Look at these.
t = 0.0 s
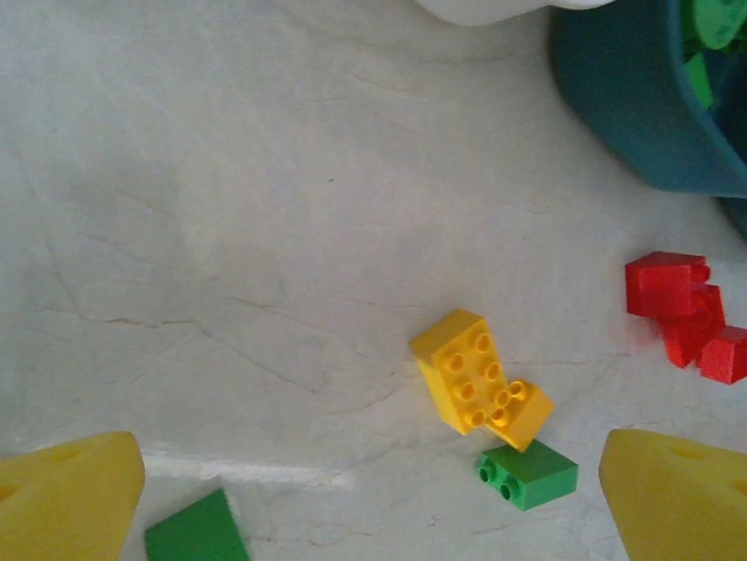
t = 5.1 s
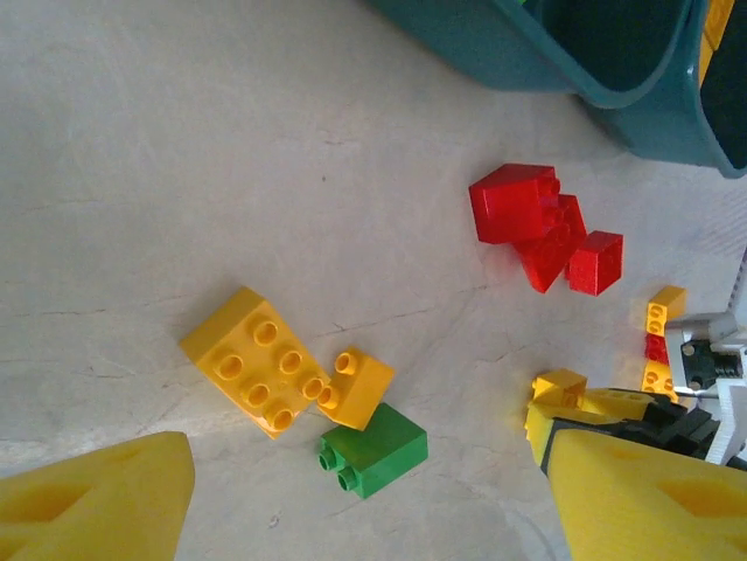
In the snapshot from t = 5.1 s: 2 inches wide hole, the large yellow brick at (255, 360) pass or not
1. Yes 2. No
1.
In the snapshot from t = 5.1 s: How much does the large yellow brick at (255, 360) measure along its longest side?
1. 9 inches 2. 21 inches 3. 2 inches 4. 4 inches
3.
